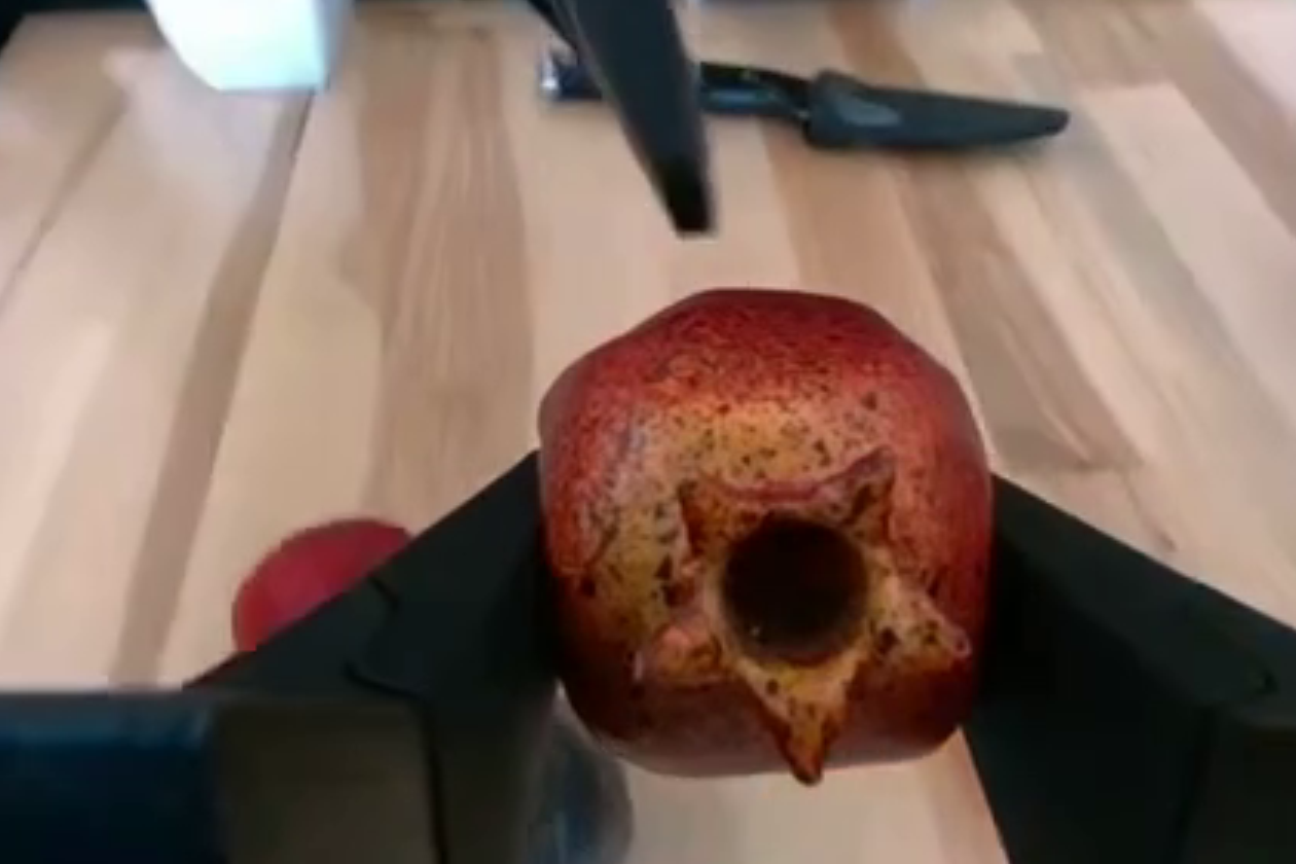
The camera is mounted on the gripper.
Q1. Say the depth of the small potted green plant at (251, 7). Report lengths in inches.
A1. Approximately 14.9 in.

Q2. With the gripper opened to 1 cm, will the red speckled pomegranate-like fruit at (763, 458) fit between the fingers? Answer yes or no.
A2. no

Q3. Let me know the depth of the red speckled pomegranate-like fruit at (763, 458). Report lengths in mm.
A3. It's 75 mm away.

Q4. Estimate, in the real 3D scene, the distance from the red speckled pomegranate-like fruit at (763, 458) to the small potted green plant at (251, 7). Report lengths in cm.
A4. That's roughly 36.6 cm.

